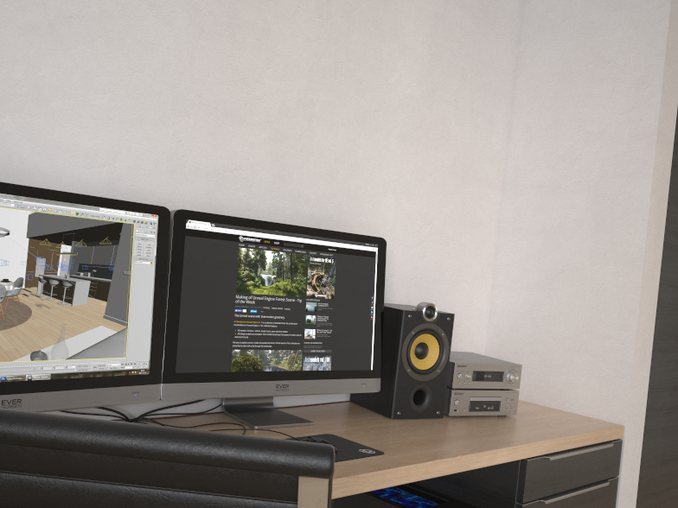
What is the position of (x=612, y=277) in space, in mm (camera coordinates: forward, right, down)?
(2677, 964, 84)

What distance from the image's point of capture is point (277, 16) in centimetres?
216

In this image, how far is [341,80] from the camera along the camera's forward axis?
2.36m

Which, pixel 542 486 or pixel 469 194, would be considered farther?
pixel 469 194

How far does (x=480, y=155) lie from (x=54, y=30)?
167cm

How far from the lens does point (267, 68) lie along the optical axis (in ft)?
7.07

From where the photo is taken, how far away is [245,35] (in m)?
2.09

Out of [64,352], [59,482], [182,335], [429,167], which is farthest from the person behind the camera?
[429,167]

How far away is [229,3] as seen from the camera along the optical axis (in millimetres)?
2045

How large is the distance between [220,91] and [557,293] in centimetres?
148

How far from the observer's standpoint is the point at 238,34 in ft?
6.80

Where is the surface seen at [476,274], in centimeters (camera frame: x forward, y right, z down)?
(294, 53, 8)

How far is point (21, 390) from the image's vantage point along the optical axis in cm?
157

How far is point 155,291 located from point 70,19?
651 mm

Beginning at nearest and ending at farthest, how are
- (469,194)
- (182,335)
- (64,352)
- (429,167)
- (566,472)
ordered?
(64,352)
(182,335)
(566,472)
(429,167)
(469,194)

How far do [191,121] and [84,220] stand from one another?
447mm

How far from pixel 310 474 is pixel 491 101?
2284 mm

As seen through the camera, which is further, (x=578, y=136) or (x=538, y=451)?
(x=578, y=136)

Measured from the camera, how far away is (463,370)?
2418 mm

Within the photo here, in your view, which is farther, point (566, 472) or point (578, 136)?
point (578, 136)

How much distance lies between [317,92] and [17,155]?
92 cm

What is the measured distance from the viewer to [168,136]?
195cm

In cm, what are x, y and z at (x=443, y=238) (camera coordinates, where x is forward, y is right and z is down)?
(278, 38, -6)
